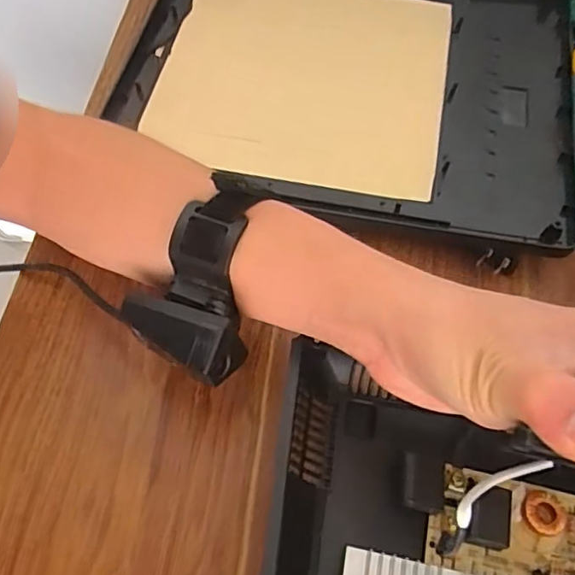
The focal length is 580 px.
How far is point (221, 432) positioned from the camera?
340 mm

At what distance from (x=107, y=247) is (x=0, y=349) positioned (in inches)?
4.03

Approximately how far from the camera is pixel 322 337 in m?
0.296

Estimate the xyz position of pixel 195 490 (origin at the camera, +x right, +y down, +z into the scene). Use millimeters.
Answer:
(-53, 115, 324)

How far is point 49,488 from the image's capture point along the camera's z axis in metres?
0.318

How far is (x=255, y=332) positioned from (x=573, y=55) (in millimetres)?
339

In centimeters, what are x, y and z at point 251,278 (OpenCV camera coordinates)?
(-1.9, -0.5, 29.2)

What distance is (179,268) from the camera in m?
0.305

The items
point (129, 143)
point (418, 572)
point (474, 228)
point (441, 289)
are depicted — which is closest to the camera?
point (441, 289)

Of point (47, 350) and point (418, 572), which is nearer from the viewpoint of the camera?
point (418, 572)

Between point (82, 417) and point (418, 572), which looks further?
point (82, 417)

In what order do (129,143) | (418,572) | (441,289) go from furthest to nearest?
(129,143)
(418,572)
(441,289)

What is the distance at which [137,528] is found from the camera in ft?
1.029

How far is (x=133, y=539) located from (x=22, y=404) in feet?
0.348

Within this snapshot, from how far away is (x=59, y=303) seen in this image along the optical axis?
0.378 m

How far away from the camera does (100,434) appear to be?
0.334m

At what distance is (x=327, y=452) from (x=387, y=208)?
0.174 m

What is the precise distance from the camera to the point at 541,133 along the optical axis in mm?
452

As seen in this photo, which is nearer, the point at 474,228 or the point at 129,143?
the point at 129,143

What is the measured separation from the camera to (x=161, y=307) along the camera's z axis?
12.10 inches

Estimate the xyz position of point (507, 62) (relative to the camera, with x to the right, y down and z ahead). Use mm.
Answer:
(179, -186, 491)

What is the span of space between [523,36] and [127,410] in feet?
1.502

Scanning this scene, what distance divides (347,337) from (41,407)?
0.195 meters
